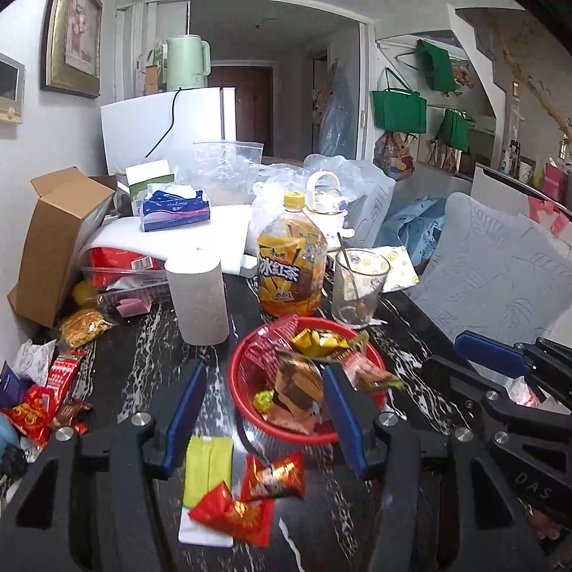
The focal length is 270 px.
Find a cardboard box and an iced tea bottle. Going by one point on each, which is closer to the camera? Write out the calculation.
Cardboard box: pixel (56, 237), depth ≈ 32.0 cm
Iced tea bottle: pixel (292, 264), depth ≈ 36.9 cm
Depths: 32.0 < 36.9
Answer: cardboard box
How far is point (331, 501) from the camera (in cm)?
21.3
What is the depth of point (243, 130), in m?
3.25
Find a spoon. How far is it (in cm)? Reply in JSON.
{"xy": [361, 308], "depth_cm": 39.1}
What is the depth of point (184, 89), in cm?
72.5
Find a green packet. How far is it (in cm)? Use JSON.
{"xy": [207, 467], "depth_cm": 24.1}
